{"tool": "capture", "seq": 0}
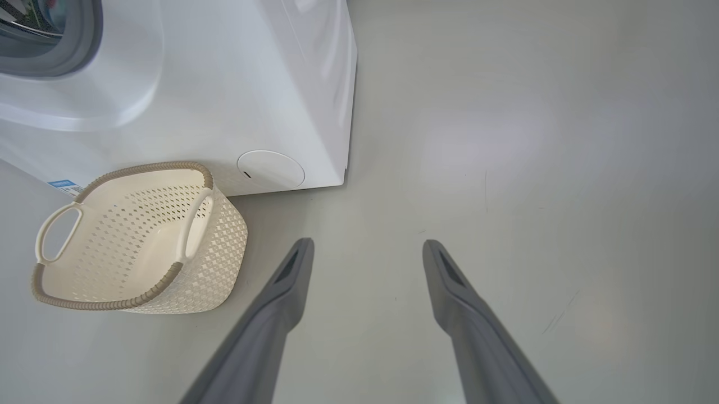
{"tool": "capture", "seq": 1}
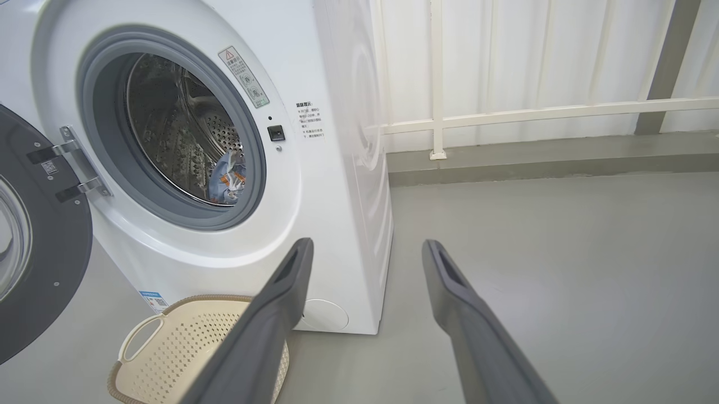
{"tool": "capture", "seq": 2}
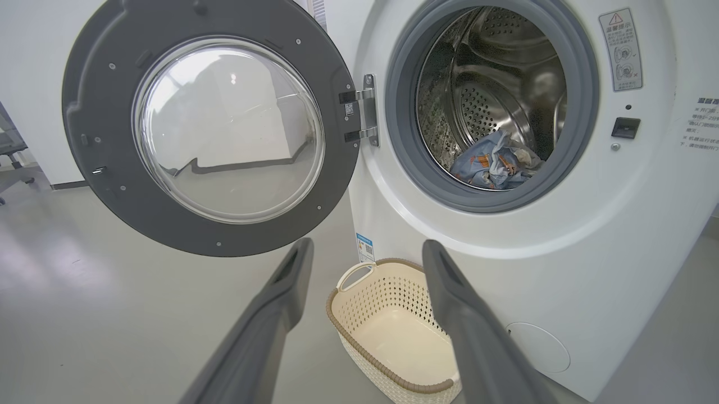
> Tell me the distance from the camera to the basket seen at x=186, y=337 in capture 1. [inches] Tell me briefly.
Somewhere near 22.3 in.
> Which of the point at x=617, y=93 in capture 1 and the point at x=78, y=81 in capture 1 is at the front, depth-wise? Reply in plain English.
The point at x=78, y=81 in capture 1, by the look of it.
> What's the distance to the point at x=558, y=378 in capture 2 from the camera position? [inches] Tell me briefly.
Maybe 17.0 in.
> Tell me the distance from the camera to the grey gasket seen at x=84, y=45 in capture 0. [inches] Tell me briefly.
10.9 in.
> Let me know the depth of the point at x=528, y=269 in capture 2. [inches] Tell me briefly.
I'd estimate 15.9 in.
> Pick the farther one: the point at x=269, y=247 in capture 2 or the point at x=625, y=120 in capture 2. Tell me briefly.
The point at x=269, y=247 in capture 2 is farther.
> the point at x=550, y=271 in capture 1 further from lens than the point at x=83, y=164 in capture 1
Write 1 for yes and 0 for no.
1
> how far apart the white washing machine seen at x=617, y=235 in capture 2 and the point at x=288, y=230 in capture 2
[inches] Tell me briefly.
Around 19.1 in, point to point.
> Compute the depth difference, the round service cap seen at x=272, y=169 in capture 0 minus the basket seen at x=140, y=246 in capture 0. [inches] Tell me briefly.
Looks like -2.9 in.
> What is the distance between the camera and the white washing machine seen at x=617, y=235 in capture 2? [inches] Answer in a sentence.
The white washing machine seen at x=617, y=235 in capture 2 sits about 11.9 in away.
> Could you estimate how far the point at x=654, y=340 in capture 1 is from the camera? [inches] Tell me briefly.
18.1 in.
